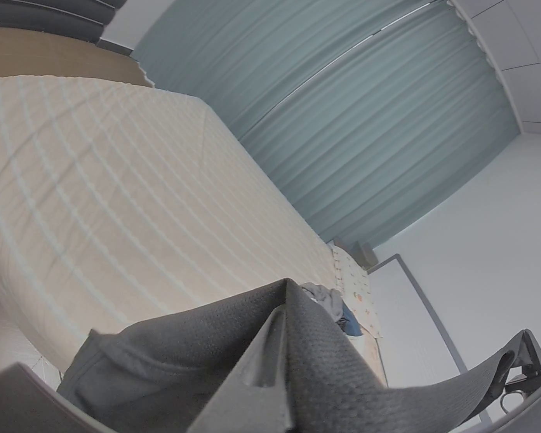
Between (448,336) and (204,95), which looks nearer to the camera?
(448,336)

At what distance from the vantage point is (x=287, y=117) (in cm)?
161.1

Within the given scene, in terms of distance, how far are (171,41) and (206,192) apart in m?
1.922

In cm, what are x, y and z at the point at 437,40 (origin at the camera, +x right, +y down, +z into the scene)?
(145.5, -158.8, 103.0)

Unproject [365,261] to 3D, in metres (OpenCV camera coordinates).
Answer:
(0.880, 0.438, 1.747)

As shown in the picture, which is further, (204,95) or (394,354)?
(204,95)

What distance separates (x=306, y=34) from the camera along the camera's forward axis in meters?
1.296

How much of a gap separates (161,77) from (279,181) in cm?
162.2

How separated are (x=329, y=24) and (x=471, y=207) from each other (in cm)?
202.0

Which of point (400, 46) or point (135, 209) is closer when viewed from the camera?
point (135, 209)

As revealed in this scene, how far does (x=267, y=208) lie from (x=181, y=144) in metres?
0.575

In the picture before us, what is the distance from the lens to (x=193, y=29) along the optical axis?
1.419 metres

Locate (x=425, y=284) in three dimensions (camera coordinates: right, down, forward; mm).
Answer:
(1086, 509, 1146)

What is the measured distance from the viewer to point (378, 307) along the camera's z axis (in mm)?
1308

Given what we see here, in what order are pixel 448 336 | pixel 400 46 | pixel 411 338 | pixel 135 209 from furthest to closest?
1. pixel 400 46
2. pixel 411 338
3. pixel 448 336
4. pixel 135 209

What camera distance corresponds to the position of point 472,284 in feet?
2.780

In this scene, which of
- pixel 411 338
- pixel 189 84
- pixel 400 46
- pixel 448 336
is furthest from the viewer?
pixel 189 84

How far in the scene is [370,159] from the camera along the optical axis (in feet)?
5.273

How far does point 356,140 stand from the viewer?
5.156ft

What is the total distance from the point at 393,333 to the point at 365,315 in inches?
9.56

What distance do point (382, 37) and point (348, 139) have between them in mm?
989

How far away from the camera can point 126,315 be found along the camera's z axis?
32.6cm

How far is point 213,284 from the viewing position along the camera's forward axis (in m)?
0.548
